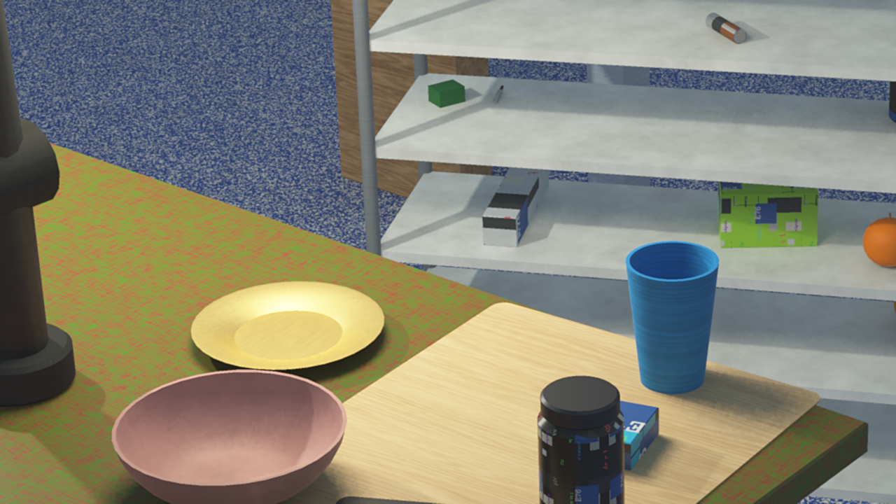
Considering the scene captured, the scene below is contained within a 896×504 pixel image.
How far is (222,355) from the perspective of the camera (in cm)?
211.4

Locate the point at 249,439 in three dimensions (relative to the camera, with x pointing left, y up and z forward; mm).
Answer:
(154, -145, 1993)

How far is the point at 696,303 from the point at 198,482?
411 millimetres

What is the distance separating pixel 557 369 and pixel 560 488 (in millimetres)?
313

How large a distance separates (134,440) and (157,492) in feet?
0.279

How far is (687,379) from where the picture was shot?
6.710 ft

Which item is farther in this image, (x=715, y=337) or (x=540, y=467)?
(x=715, y=337)

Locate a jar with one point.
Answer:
(581, 442)

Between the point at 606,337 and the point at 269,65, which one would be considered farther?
the point at 269,65

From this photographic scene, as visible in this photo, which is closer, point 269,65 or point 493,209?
point 493,209

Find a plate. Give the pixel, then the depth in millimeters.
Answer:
(287, 325), 2180 millimeters

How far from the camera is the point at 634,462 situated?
194.8 centimetres

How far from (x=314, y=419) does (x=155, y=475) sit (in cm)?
16.0

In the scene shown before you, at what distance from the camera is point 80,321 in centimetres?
221.0

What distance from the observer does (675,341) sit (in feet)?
6.641

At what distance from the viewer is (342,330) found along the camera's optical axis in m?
2.167

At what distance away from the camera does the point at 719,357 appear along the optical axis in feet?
10.449

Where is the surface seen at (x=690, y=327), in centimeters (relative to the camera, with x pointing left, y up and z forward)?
(-19.1, -5.9, 202.0)

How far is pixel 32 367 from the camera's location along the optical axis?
2.064m
